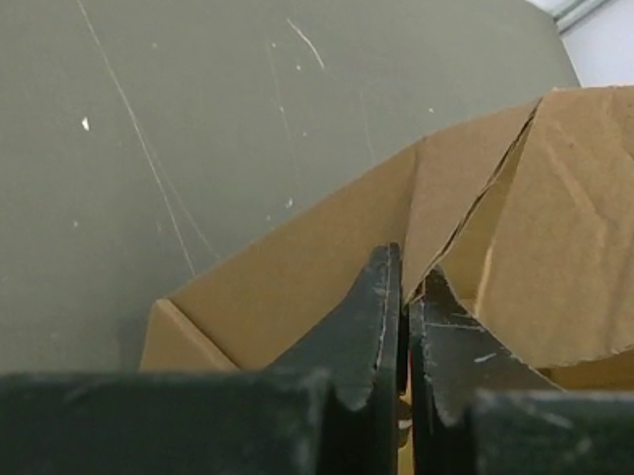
Judge whether the point at [109, 31] lies more than 20cm away from the camera. True or false?
true

Is the point at [443, 309] or is the point at [280, 134] the farther one from the camera?
point at [280, 134]

Now determine: the point at [270, 170] or the point at [367, 141], which is farther from the camera?
point at [367, 141]

Tell me: the point at [54, 328] or the point at [371, 383], which is nearer the camera?
point at [371, 383]

